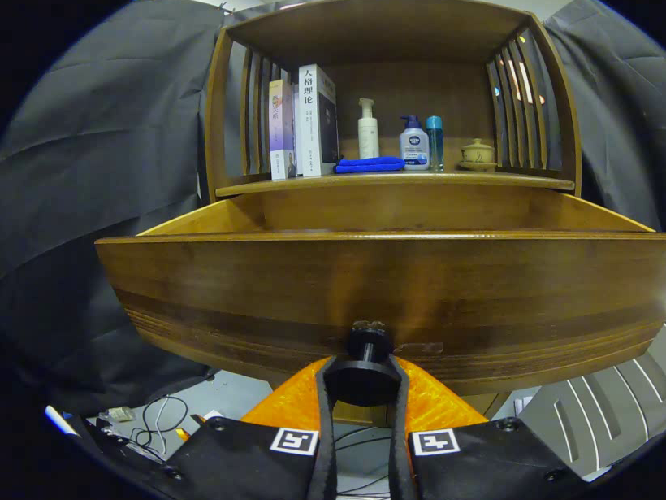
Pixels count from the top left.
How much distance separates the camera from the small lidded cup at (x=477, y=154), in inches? ~17.9 inches
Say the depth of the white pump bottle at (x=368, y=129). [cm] ~50.2 centimeters
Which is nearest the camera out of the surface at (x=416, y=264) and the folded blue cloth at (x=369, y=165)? the surface at (x=416, y=264)
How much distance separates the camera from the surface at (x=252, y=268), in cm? ~14.2 centimeters
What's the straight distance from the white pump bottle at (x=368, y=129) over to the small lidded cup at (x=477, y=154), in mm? ~236 millimeters
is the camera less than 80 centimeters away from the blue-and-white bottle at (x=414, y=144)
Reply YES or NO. YES
